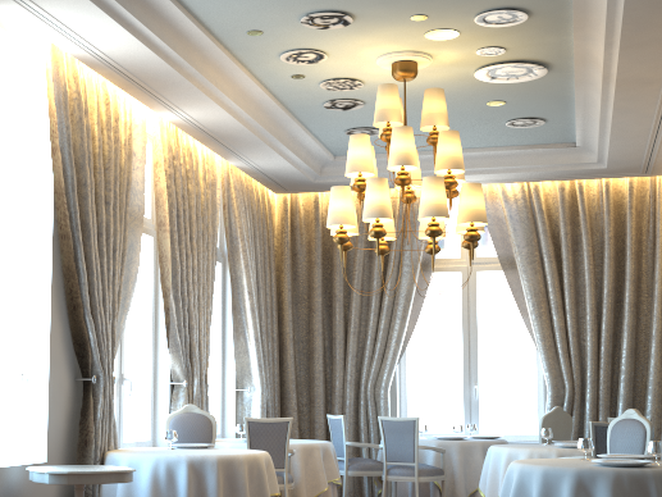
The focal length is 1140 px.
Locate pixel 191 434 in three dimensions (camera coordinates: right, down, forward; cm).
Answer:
(-134, 179, 1083)

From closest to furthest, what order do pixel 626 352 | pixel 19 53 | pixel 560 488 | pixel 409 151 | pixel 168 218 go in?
1. pixel 560 488
2. pixel 19 53
3. pixel 409 151
4. pixel 168 218
5. pixel 626 352

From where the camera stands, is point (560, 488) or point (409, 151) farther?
point (409, 151)

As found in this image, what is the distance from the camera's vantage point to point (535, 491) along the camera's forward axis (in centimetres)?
817

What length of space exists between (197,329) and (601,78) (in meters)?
4.76

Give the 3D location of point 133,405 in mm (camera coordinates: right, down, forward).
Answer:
(-2078, 1656, 11830)

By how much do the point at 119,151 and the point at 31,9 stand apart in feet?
7.82

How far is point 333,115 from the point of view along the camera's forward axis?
12.3 meters

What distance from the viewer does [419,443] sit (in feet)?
42.9

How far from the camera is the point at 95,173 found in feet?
32.1

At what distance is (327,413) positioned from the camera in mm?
15139

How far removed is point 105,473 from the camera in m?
8.03

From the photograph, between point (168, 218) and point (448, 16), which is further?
point (168, 218)

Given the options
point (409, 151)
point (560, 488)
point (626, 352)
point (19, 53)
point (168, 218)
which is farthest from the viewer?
point (626, 352)

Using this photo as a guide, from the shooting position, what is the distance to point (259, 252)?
47.2 feet

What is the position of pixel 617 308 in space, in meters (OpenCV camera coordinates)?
(3.56, 0.75, 14.58)

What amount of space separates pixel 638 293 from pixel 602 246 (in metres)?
0.73

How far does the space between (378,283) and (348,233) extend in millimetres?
4583

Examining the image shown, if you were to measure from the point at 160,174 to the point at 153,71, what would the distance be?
6.35 ft

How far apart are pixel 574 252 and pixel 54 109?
308 inches

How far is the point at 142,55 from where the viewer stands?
9186 mm

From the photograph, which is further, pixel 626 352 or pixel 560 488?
pixel 626 352

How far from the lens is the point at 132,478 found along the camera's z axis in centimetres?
829
